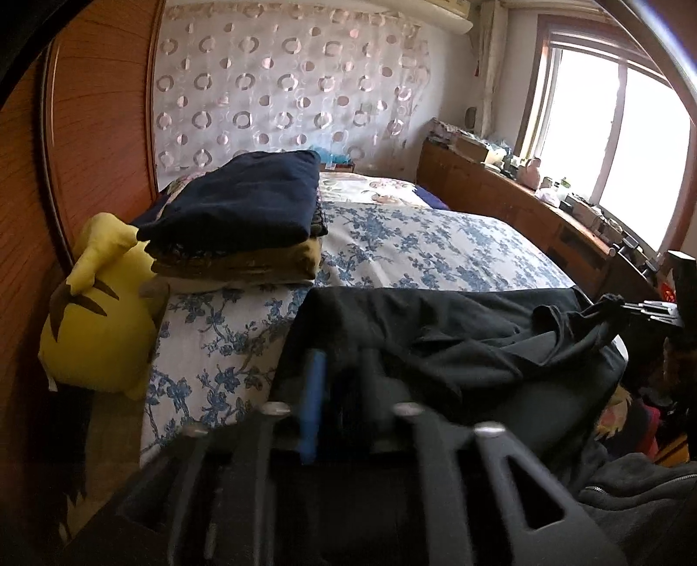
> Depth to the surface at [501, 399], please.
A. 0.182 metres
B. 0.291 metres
A
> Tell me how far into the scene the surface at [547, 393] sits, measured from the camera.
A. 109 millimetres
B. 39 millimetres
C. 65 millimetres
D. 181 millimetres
D
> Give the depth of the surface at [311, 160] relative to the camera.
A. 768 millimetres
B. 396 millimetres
B
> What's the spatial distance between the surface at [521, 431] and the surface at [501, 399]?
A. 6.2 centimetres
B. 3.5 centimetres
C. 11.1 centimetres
B
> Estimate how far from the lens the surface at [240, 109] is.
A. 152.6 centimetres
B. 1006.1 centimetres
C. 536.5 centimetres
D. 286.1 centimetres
A
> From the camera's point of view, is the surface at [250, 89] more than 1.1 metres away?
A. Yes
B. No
A
